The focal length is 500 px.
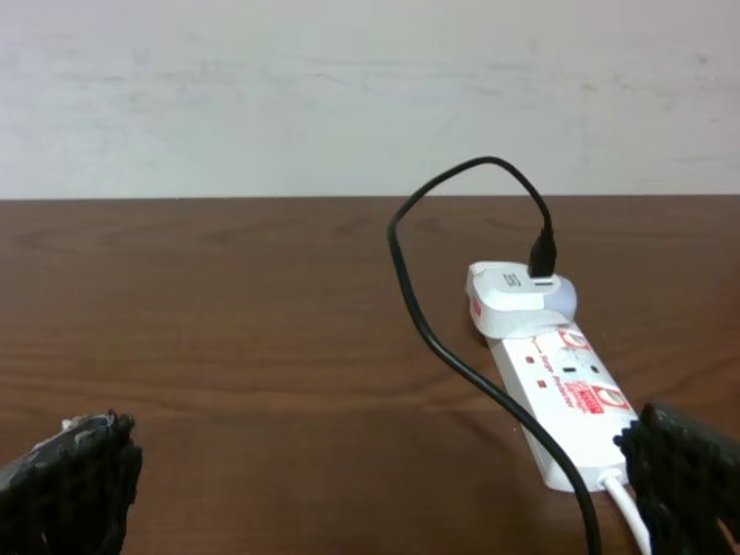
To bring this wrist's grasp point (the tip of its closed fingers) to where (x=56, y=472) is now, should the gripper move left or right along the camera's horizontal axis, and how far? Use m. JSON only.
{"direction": "left", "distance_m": 0.047}

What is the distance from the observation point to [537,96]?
56.7cm

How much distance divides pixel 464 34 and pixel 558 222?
0.228 meters

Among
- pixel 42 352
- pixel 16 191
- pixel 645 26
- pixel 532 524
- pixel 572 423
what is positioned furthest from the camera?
pixel 16 191

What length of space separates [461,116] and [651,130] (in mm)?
231

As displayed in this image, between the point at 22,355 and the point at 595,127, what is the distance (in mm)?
616

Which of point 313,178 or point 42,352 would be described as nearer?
point 42,352

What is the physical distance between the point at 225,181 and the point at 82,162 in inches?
6.57

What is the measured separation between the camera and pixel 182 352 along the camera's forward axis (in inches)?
14.51

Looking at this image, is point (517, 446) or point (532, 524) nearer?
point (532, 524)

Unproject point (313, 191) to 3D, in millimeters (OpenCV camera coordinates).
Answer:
(-70, -105, 616)

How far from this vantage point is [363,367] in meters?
0.356

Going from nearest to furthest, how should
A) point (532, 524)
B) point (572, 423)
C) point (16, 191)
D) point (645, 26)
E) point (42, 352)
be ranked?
1. point (532, 524)
2. point (572, 423)
3. point (42, 352)
4. point (645, 26)
5. point (16, 191)

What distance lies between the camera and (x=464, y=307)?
417mm

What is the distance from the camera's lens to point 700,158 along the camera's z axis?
2.015ft

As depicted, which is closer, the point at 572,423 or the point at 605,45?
the point at 572,423

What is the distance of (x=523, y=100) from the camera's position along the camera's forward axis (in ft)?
1.869

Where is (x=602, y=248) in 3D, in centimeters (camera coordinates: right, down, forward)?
(23.5, -2.9, 50.6)

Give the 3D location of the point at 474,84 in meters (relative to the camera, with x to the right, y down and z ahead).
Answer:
(0.116, -0.216, 0.557)

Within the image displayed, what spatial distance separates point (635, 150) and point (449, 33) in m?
0.272

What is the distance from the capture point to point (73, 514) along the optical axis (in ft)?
0.256

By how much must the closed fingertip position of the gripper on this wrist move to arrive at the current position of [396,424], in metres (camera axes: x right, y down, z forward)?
(0.017, 0.057, 0.216)

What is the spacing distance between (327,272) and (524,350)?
8.01 inches

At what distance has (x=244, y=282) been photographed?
0.450 meters

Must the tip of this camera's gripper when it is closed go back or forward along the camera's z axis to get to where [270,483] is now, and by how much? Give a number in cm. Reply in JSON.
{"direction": "forward", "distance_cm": 18.0}

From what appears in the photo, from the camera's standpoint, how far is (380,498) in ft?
0.877

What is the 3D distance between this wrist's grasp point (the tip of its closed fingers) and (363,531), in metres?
0.183
